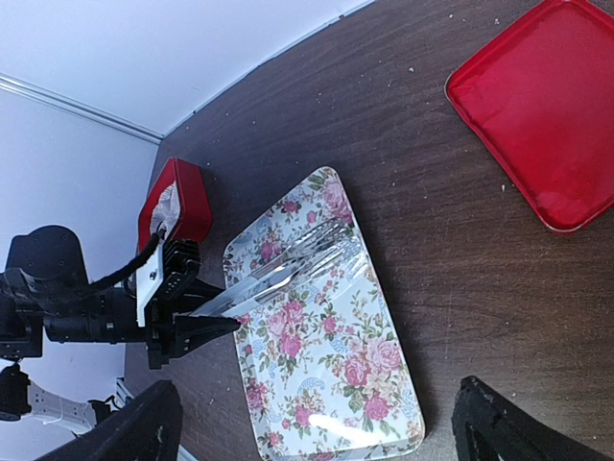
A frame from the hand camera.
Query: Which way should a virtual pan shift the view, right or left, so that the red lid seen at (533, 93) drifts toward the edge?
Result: Left
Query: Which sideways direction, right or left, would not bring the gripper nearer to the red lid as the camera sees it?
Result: Left
